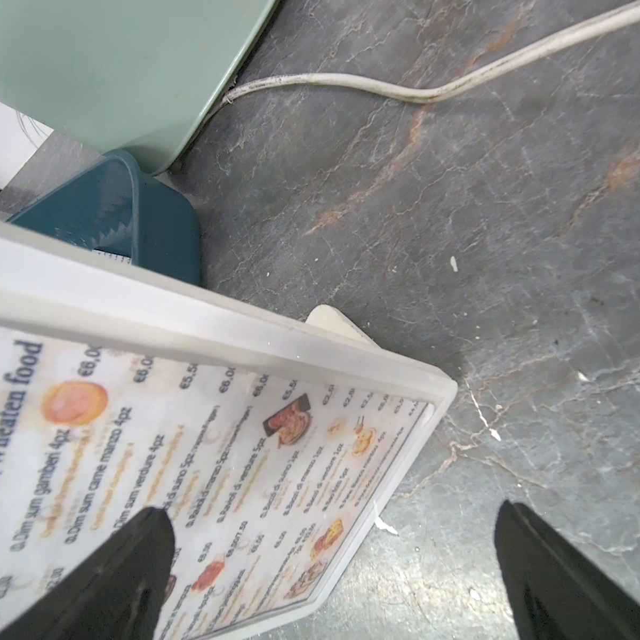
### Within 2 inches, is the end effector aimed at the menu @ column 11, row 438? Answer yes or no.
No.

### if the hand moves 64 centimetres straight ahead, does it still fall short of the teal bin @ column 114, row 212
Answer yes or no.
No.

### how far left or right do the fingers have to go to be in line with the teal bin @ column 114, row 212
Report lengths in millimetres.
Left: 229 millimetres.

